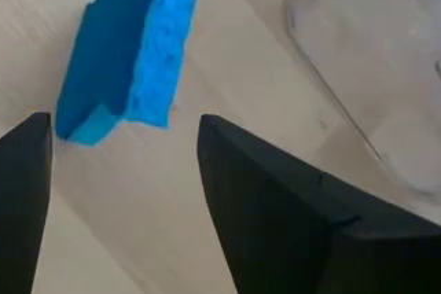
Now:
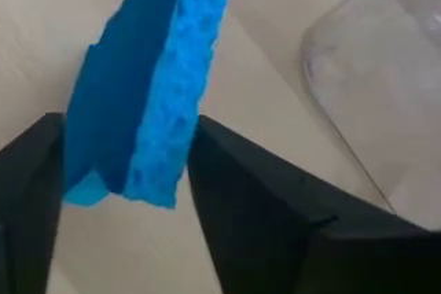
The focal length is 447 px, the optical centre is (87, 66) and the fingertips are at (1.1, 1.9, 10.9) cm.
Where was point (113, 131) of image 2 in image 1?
[113, 69]
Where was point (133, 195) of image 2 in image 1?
[133, 117]
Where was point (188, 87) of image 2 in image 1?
[175, 27]
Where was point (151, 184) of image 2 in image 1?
[148, 108]
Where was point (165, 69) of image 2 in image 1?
[155, 14]
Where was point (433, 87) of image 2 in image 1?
[411, 33]
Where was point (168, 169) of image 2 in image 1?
[161, 95]
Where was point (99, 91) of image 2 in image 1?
[94, 36]
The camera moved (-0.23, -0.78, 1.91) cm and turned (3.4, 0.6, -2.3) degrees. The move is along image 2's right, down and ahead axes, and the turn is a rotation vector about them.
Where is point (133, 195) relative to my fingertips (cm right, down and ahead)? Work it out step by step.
In image 1: (133, 117)
Lens distortion: small
Corrected for the turn = (133, 117) rotated by (-3.4, -0.6, 2.3) degrees = (126, 146)
Parallax in y = 146 - 195 = -49 px
Pixels from centre = 146 - 66 = 80 px
Depth = (focal length * move down - pixels from centre * move ahead) / parallax = (447 * (-0.78) - 80 * 1.91) / (-49) = (-348.66 - 152.8) / (-49) = -501.46 / (-49) = 10.2 cm
Right of the camera = (x - centre x) * depth / focal length = (133 - 87) * 10.2 / 447 = 1.0 cm
Down from the camera = (y - centre y) * depth / focal length = (195 - 66) * 10.2 / 447 = 2.9 cm
Offset = (right, down, depth) - fingertips = (1.0, 2.9, 10.2) - (1.1, 1.9, 10.9) = (-0.1, 1.0, -0.7) cm
Between the fingers? yes
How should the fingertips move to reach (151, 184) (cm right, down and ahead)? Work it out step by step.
In image 1: (148, 108)
Lens distortion: small
Corrected for the turn = (148, 108) rotated by (-3.4, -0.6, 2.3) degrees = (141, 137)
Parallax in y = 137 - 184 = -47 px
Pixels from centre = 137 - 66 = 71 px
Depth = (focal length * move down - pixels from centre * move ahead) / parallax = (447 * (-0.78) - 71 * 1.91) / (-47) = (-348.66 - 135.61) / (-47) = -484.27 / (-47) = 10.3 cm
Right of the camera = (x - centre x) * depth / focal length = (151 - 87) * 10.3 / 447 = 1.5 cm
Down from the camera = (y - centre y) * depth / focal length = (184 - 66) * 10.3 / 447 = 2.7 cm
Offset = (right, down, depth) - fingertips = (1.5, 2.7, 10.3) - (1.1, 1.9, 10.9) = (0.4, 0.8, -0.6) cm
Between the fingers? yes
